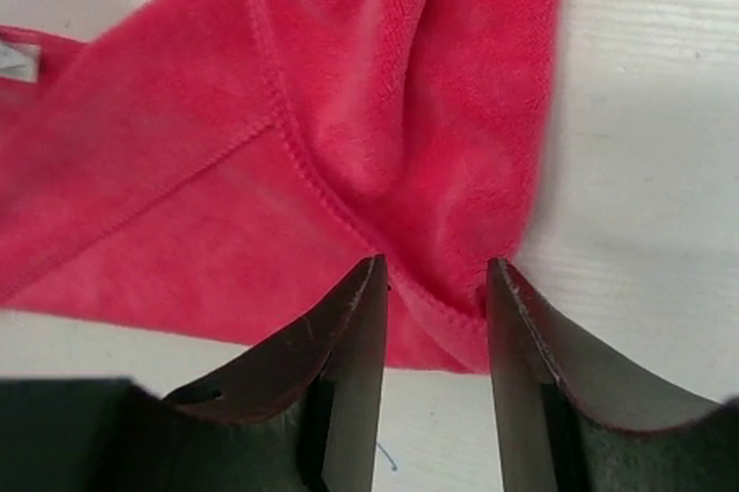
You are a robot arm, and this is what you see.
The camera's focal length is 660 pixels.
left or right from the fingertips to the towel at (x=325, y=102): left
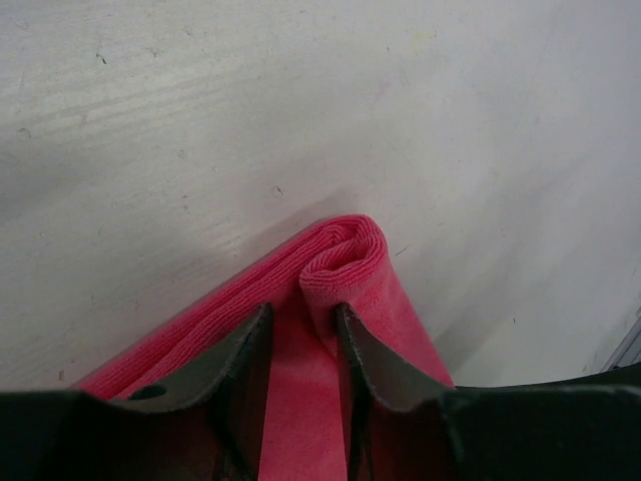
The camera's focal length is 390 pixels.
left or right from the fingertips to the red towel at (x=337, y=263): right
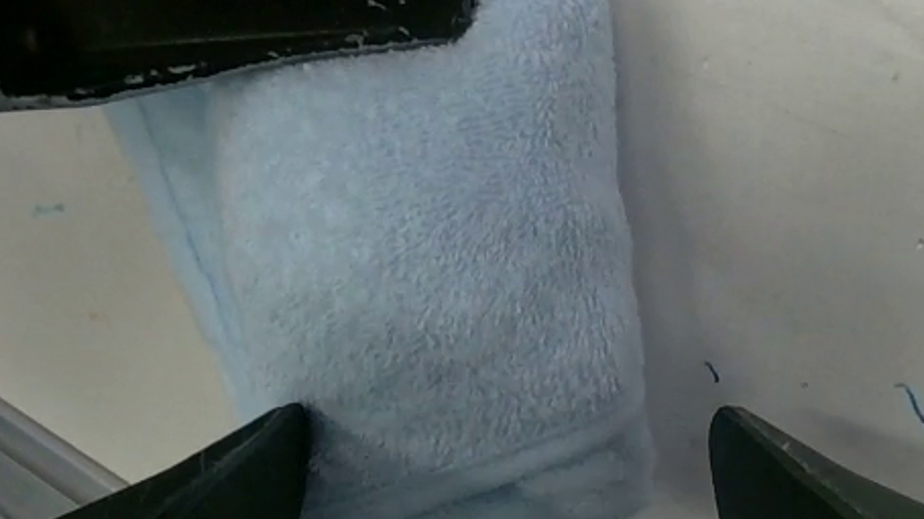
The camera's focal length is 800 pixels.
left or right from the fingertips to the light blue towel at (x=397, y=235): left
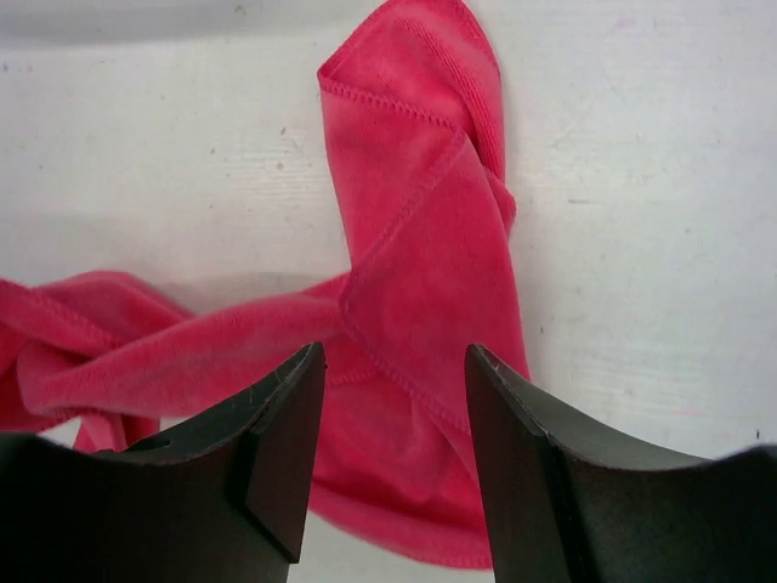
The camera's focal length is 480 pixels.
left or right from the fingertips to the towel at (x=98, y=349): left
